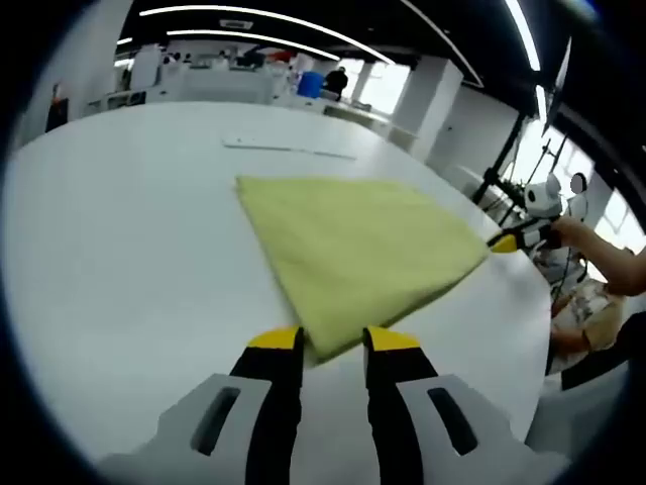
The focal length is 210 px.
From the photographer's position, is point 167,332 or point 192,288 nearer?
point 167,332

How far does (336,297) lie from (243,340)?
0.077m

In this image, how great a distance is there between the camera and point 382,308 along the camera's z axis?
6.54 inches

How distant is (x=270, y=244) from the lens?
0.181m

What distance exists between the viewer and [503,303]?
23.3 centimetres

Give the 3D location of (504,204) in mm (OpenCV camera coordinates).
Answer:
(1512, -299, 1415)

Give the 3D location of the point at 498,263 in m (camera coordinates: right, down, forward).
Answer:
(0.333, 0.049, 0.333)

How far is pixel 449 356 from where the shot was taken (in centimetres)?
14.6

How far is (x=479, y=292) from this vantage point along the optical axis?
0.766ft

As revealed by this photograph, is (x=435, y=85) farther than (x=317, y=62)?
No

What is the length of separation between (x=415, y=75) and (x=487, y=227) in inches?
182.95

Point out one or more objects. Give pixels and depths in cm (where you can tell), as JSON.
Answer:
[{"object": "worktop", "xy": [121, 252]}, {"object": "garment", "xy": [357, 247], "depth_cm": 21.7}]

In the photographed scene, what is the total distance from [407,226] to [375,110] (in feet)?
18.704

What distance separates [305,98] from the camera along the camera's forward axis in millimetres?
2042

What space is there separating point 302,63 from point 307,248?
21.831 feet

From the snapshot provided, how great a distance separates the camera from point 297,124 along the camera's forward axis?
599 millimetres

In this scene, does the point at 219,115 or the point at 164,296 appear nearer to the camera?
the point at 164,296

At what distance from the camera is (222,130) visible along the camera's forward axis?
38.7 centimetres
